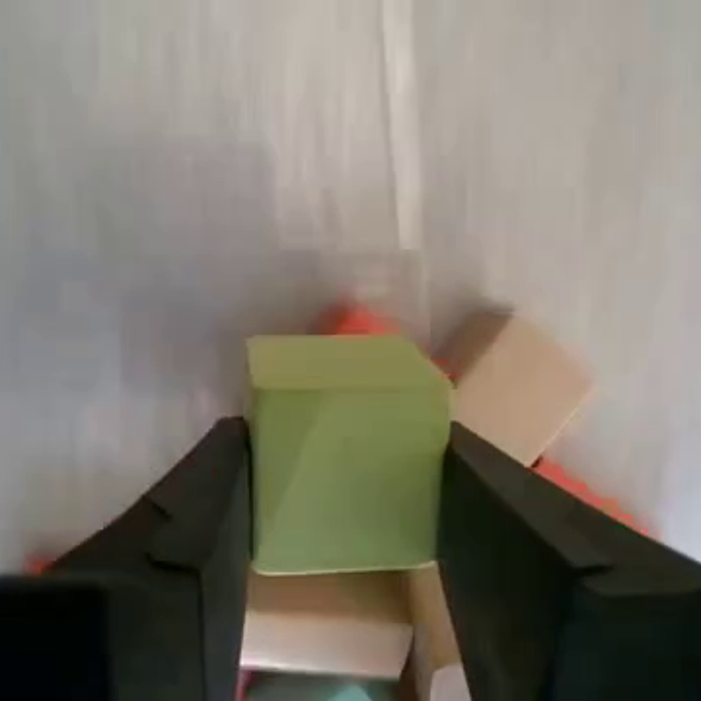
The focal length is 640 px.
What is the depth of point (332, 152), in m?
0.147
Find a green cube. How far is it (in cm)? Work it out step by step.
Pixel: (349, 417)
Edge pixels: (254, 455), (441, 455)
Span in pixels = 441 - 254 = 187 px
Actual span ≈ 2.8 cm
Distance = focal length × actual span / span in pixels = 640 × 2.8 / 187 = 9.6 cm
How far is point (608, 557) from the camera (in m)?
0.062
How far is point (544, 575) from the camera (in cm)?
6.5
